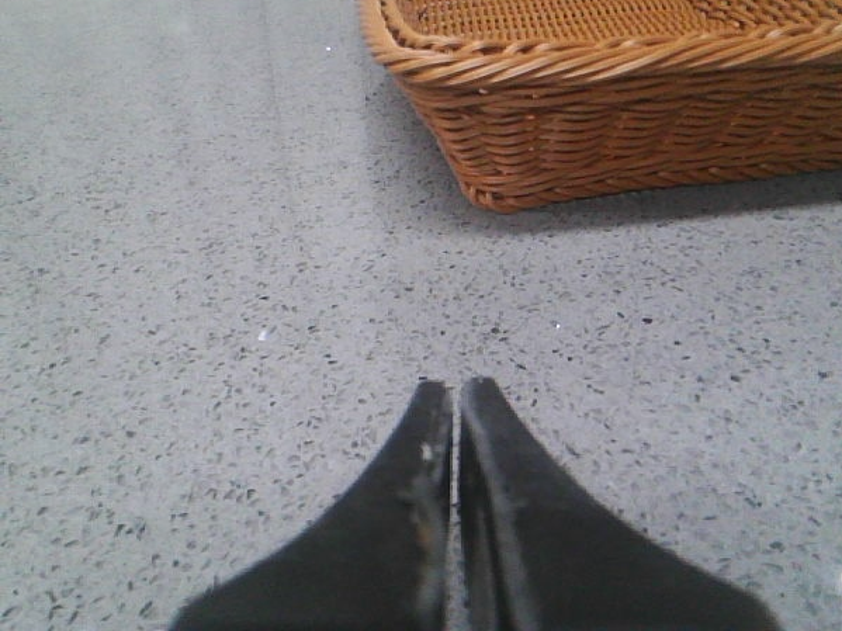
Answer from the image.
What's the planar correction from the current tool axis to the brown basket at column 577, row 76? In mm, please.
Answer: right: 38 millimeters, then up: 53 millimeters
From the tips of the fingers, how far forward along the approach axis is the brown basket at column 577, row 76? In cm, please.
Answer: around 10.8 centimeters
